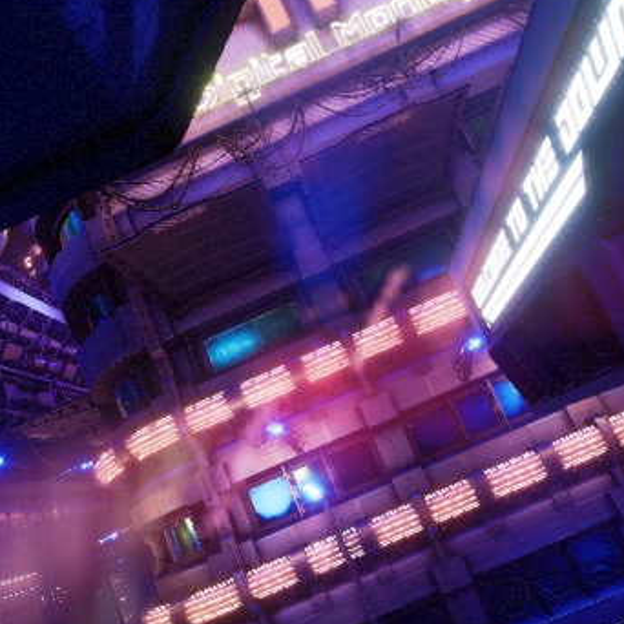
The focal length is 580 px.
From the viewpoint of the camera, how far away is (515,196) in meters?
3.76

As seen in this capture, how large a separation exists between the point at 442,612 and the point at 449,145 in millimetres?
12218

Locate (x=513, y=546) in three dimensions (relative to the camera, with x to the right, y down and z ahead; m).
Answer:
(5.26, 6.15, 14.52)

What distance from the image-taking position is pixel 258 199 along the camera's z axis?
13.9 meters

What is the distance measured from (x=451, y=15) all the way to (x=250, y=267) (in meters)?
9.17

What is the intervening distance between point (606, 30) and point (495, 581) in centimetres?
1562

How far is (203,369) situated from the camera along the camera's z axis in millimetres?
17360

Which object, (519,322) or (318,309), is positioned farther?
(318,309)

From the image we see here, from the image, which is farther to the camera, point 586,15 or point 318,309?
point 318,309

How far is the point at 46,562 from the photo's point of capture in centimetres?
4083

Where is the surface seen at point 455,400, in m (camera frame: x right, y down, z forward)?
(4.07, 2.58, 16.33)

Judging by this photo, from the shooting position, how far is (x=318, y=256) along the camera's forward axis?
679 inches

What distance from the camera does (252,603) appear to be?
14.1 meters

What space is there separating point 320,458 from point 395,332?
4.21 meters

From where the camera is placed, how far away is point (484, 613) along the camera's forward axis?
14.5 m

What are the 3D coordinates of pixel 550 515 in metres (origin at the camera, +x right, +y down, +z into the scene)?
(6.22, 5.35, 14.61)

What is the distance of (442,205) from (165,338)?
893 centimetres

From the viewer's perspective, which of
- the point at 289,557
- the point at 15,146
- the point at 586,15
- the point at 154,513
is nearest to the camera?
the point at 15,146

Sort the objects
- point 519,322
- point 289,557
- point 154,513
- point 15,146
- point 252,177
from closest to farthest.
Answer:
point 15,146
point 519,322
point 289,557
point 154,513
point 252,177

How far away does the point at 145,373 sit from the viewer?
1746 centimetres

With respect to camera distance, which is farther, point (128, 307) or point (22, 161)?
point (128, 307)

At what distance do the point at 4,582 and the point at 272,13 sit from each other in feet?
125

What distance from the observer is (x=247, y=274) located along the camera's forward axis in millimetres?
17184
